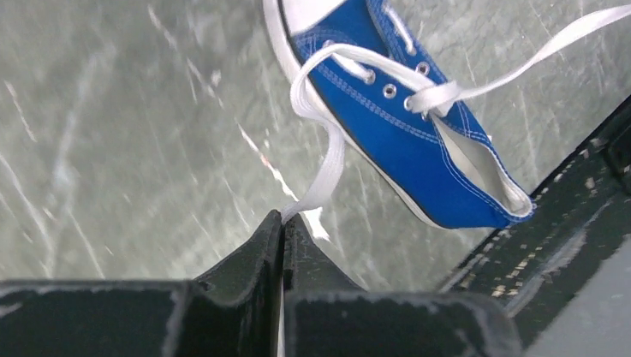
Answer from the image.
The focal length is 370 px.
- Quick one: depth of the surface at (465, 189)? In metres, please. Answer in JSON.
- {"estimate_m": 0.279}
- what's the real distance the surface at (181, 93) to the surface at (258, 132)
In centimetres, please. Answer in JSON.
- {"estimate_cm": 6.0}
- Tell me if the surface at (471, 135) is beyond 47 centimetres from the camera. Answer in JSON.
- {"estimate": false}
